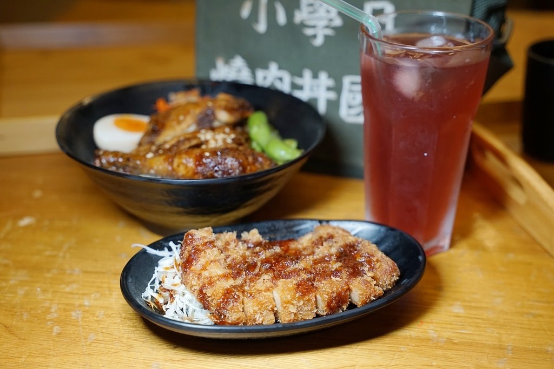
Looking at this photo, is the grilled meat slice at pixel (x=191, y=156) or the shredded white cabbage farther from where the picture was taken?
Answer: the grilled meat slice
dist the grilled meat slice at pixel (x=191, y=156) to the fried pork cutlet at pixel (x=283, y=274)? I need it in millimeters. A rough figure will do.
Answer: 154 mm
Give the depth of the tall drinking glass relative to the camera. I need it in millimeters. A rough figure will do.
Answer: 610 mm
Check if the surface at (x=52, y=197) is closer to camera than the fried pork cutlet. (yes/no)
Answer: no
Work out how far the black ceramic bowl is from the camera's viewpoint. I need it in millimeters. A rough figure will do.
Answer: 626 mm
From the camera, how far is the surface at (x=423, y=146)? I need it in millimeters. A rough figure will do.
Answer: 624 mm
